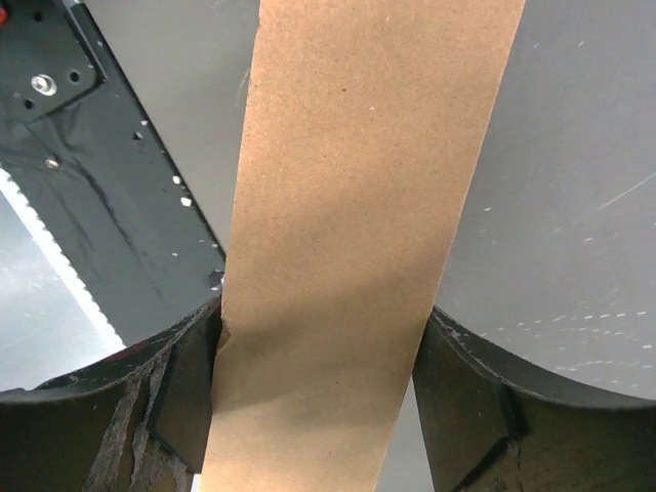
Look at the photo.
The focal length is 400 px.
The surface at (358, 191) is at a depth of 11 cm.
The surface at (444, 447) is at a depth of 10 cm.
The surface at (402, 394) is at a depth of 13 cm.
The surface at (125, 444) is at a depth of 7 cm.
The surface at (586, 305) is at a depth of 31 cm.
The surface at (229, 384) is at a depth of 12 cm.
